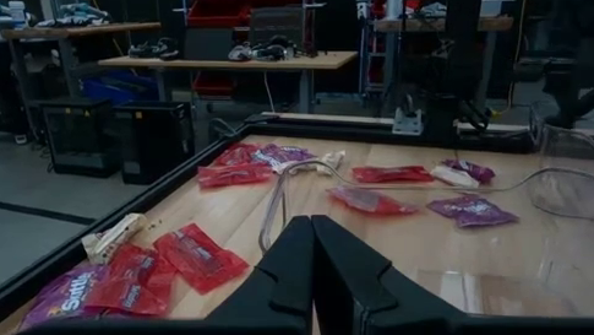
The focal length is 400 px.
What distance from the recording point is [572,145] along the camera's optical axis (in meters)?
0.667

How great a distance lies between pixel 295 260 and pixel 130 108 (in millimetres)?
2654

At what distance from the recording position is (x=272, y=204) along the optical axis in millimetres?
517

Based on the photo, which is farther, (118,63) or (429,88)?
(118,63)

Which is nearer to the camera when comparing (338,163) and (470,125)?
(338,163)

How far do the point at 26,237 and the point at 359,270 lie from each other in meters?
2.389

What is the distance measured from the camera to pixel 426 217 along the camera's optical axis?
1.590ft

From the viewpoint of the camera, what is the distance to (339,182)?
58.2cm

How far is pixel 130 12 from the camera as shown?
4.177 m

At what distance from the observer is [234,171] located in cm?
60.6

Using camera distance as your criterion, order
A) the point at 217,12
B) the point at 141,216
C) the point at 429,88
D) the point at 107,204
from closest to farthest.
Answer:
the point at 141,216
the point at 429,88
the point at 107,204
the point at 217,12

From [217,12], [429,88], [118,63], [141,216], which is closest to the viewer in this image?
[141,216]

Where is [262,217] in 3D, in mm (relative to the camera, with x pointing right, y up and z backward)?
(-43, -61, -484)

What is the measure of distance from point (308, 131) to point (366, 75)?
10.618ft

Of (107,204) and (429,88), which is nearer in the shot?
(429,88)

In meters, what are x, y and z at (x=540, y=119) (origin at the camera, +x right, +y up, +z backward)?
(0.391, 0.077, -0.663)

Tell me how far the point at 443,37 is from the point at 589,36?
249mm

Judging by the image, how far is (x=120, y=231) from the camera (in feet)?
1.362

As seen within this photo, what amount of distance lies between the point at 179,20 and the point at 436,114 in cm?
380.3

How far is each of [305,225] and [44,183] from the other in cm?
305.5

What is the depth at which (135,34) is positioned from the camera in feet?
12.141

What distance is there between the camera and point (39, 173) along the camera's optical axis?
2.769m

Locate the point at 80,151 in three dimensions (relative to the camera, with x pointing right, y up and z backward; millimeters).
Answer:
(-1554, 113, -2727)
